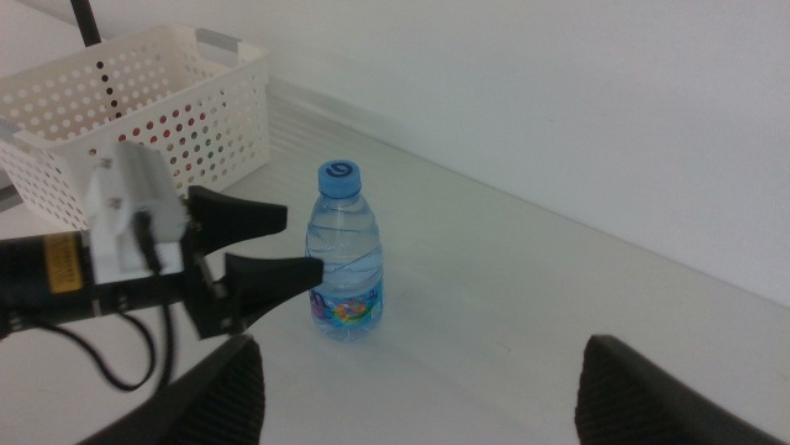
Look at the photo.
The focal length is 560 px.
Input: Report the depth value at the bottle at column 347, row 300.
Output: 44.9 centimetres
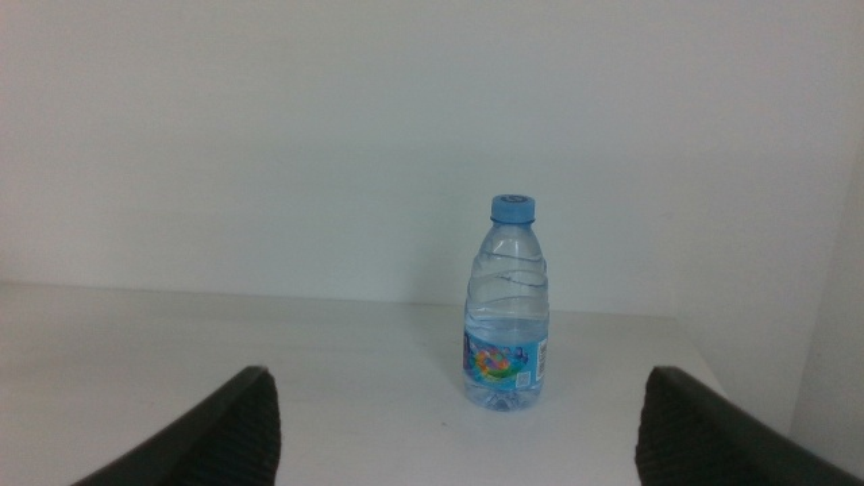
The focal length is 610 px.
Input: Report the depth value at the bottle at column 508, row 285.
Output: 45.5 centimetres
